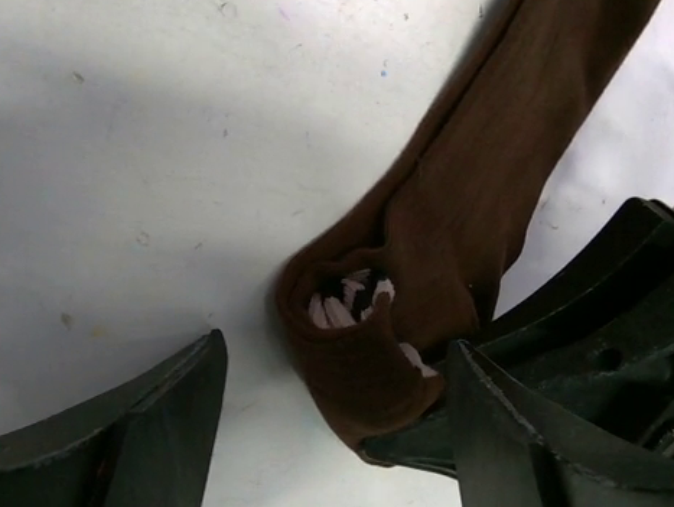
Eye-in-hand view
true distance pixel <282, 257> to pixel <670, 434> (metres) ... 0.130
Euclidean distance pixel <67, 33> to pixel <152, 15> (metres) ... 0.018
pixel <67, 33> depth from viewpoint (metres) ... 0.110
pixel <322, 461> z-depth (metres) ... 0.199
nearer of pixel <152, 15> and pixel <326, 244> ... pixel <152, 15>
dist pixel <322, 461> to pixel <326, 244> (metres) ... 0.083
